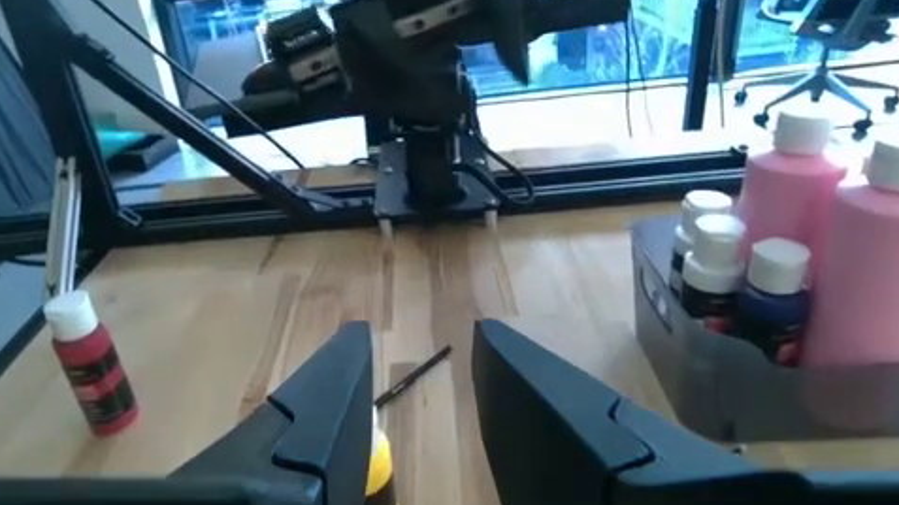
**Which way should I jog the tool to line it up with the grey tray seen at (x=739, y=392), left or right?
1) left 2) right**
2

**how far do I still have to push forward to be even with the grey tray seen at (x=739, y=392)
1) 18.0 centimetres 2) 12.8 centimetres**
1

